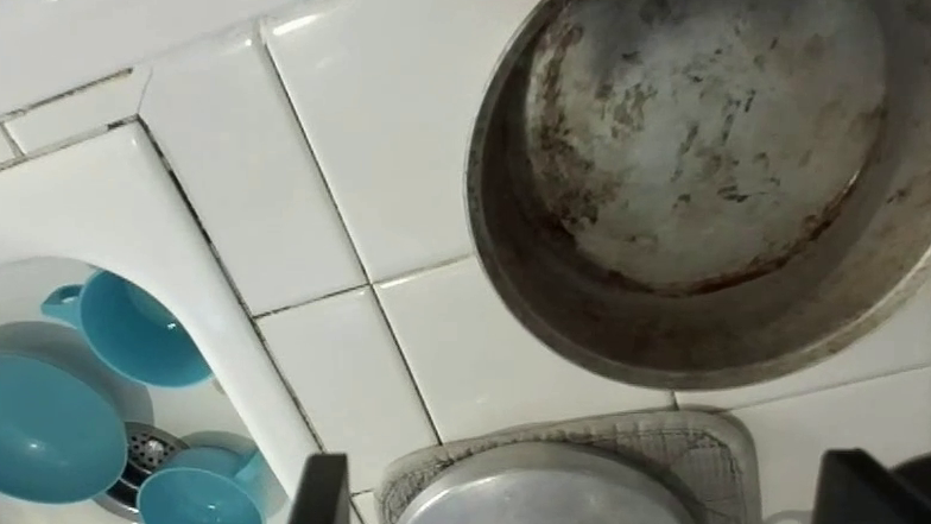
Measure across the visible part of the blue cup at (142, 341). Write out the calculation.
True size ~ 9.7 cm
Edges: (73, 284), (193, 383)
Size in pixels = sqrt((193 - 73)**2 + (383 - 284)**2) = 156 px
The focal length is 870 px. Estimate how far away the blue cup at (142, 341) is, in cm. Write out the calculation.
Depth = focal length * true size / size in pixels = 870 * 9.7 / 156 = 54.1 cm
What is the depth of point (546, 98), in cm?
31.7
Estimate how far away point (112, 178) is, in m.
0.345
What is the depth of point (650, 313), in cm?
34.7
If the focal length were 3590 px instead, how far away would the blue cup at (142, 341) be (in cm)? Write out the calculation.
Depth = focal length * true size / size in pixels = 3590 * 9.7 / 156 = 223.2 cm
